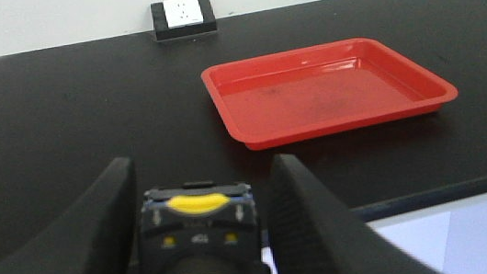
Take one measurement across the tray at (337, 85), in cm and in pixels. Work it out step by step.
True size ≈ 32.8 cm
Endpoints: (219, 111), (421, 67)
Size in pixels = √((421 − 219)² + (111 − 67)²) = 207 px
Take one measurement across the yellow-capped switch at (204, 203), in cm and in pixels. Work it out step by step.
True size ≈ 1.4 cm
Endpoints: (167, 205), (227, 202)
Size in pixels = √((227 − 167)² + (205 − 202)²) = 60 px
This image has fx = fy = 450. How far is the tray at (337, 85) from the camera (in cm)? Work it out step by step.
Depth = focal length × true size ÷ size in pixels = 450 × 32.8 ÷ 207 = 71.3 cm
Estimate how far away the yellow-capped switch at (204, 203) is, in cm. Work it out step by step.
Depth = focal length × true size ÷ size in pixels = 450 × 1.4 ÷ 60 = 10.5 cm
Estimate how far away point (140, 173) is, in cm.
60.7
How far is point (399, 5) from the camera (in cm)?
110.6
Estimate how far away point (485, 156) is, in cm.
55.9
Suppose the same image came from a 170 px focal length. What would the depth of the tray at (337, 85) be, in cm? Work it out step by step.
Depth = focal length × true size ÷ size in pixels = 170 × 32.8 ÷ 207 = 26.9 cm
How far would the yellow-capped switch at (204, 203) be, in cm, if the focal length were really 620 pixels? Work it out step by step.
Depth = focal length × true size ÷ size in pixels = 620 × 1.4 ÷ 60 = 14.5 cm
